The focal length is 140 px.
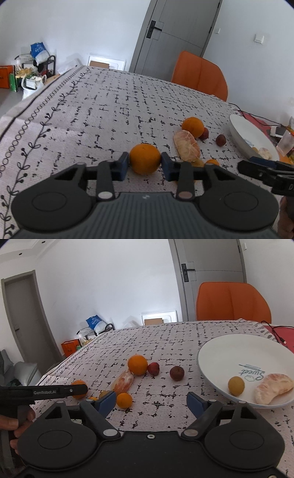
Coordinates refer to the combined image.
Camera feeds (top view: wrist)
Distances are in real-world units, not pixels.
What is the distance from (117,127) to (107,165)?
125mm

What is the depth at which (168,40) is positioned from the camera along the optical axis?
1448 mm

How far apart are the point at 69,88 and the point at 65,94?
26mm

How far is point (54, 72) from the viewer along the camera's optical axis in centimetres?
144.7

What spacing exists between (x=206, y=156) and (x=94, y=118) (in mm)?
205

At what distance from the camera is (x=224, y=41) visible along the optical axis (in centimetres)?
118.9

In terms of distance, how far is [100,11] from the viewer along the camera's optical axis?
44.36 inches

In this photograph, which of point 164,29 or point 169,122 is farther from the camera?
point 164,29

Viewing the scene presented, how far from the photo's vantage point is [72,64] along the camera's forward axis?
127.6 cm

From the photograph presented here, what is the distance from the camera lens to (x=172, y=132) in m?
0.25

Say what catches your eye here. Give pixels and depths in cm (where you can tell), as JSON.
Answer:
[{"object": "large orange", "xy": [145, 159], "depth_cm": 13.8}, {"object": "clear cup", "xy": [285, 144]}]

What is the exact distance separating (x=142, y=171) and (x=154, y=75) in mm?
1716

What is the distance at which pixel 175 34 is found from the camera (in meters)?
1.41

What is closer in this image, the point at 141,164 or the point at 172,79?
the point at 141,164

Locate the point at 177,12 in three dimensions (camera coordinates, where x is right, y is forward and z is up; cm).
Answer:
(38.5, 122.7, 134.5)

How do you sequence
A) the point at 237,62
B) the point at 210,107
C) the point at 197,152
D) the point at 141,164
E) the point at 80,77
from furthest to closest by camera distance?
the point at 237,62 → the point at 210,107 → the point at 80,77 → the point at 197,152 → the point at 141,164

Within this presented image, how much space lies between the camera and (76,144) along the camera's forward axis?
0.16 m

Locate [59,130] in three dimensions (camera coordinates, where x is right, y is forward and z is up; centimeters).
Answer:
(-12.5, 16.9, -1.1)
